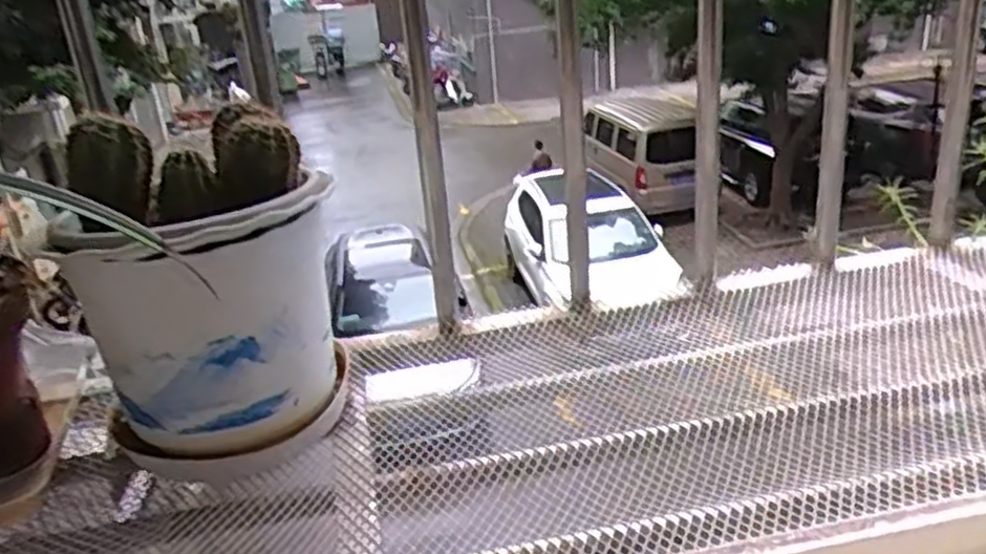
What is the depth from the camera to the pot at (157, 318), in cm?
54.4
